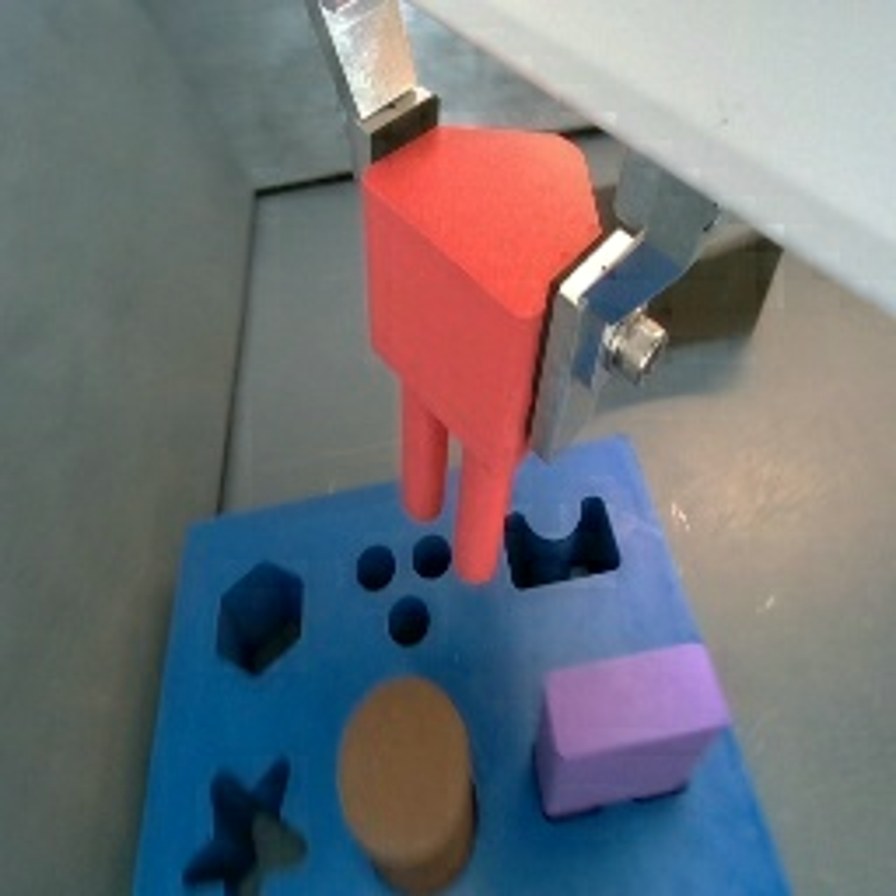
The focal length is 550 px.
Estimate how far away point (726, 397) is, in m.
0.356
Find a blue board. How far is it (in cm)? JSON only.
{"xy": [285, 617], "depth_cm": 29.2}
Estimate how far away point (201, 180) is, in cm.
45.0
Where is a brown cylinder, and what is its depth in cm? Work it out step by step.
Position in the image: (407, 782)
Endpoints: (340, 794), (469, 780)
Size in pixels = √((469 − 340)² + (794 − 780)²) = 130 px
Real size ≈ 3.9 cm
Distance from the camera = focal length × real size ÷ size in pixels = 550 × 3.9 ÷ 130 = 16.5 cm
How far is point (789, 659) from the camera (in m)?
0.272
